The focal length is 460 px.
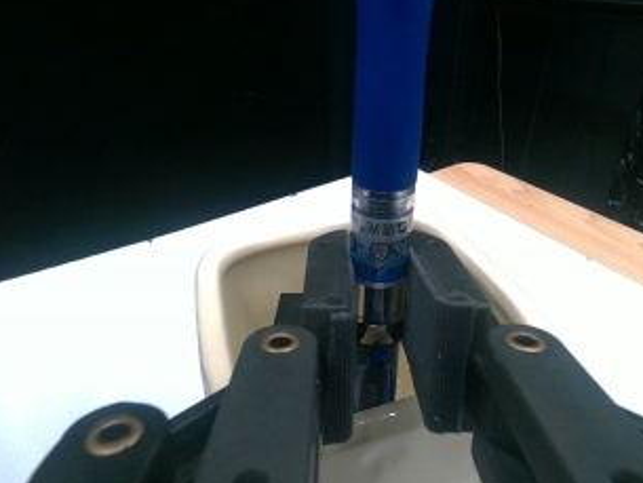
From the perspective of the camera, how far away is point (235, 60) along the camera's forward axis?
3.316 feet

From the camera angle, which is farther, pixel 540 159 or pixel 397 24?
pixel 540 159

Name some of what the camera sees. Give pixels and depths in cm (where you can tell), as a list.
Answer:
- blue pen [391, 91]: 6.3 cm
- cream cup [226, 294]

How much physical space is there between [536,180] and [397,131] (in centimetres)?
147.4

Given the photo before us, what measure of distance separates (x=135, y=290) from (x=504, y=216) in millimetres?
288

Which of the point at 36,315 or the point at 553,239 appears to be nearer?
the point at 36,315

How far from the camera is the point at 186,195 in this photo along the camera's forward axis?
41.79 inches

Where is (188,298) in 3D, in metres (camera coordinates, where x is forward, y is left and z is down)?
(0.292, 0.084, 0.036)

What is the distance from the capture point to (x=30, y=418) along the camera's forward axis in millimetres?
216

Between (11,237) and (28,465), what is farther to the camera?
(11,237)

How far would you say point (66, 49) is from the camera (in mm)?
811

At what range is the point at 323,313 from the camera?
0.218 ft

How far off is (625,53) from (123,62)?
1202mm

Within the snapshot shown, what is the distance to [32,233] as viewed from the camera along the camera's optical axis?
0.890 metres

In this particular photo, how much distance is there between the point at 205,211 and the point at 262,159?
7.61 inches

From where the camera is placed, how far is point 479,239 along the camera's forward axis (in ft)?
1.143

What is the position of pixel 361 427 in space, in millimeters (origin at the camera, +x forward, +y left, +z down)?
(76, -7, 31)

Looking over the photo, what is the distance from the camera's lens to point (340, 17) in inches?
44.68
